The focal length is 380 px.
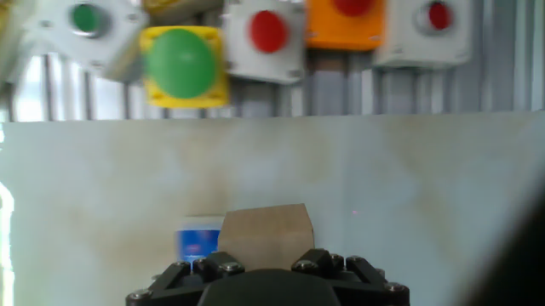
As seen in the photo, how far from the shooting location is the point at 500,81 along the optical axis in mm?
443

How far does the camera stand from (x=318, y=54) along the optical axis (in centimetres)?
42.5

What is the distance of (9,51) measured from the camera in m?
0.385

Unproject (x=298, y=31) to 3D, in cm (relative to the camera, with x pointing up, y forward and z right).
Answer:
(10.8, 35.2, 2.1)

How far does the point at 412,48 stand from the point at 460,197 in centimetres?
19.8

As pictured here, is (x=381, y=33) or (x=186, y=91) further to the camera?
(x=381, y=33)

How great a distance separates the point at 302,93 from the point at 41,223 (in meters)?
0.316

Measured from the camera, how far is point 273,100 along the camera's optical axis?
1.397ft

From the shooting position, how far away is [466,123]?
441 mm

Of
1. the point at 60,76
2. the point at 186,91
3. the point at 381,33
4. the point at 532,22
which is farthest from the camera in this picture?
the point at 532,22

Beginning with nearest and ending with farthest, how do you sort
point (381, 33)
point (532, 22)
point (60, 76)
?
point (381, 33)
point (60, 76)
point (532, 22)

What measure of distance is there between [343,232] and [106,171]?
270 millimetres

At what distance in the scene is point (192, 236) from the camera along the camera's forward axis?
380mm

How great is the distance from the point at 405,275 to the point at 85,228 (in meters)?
0.362

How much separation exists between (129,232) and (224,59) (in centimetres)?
21.8

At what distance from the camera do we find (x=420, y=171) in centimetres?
44.1

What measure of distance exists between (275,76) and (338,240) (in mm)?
203

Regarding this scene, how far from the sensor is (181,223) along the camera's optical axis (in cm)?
42.5

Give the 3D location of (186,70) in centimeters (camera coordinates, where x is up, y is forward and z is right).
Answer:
(6.7, 32.9, -7.6)

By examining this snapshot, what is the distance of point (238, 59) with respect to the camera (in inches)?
13.92

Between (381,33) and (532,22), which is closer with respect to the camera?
(381,33)

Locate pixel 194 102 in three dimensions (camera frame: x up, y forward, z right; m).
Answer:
(0.044, 0.355, -0.074)
